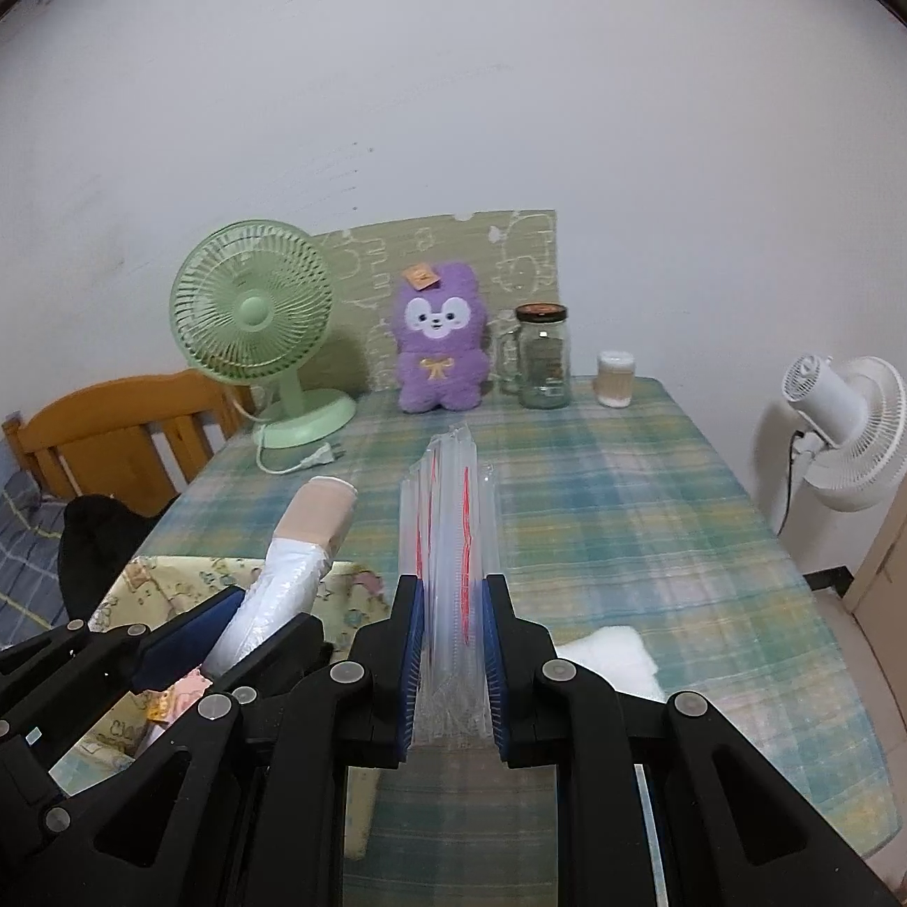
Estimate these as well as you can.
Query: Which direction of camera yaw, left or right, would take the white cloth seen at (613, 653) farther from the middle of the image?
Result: left
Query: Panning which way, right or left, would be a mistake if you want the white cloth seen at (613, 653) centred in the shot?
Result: left
